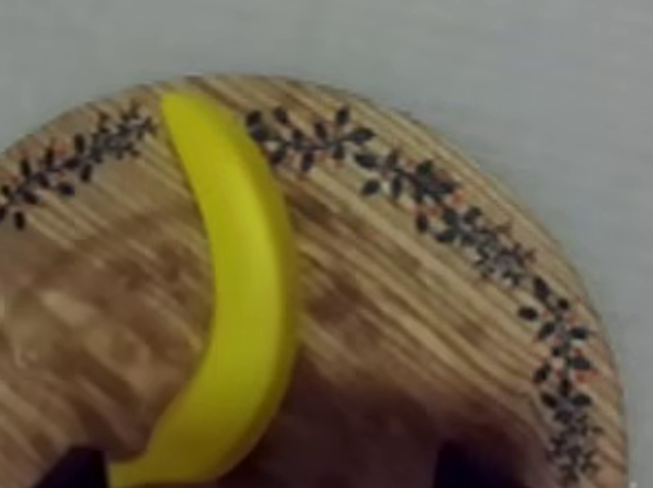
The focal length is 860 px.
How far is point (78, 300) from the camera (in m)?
0.365
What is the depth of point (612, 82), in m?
0.329
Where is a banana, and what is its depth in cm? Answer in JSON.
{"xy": [216, 416], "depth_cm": 33.1}
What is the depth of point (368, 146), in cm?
34.1
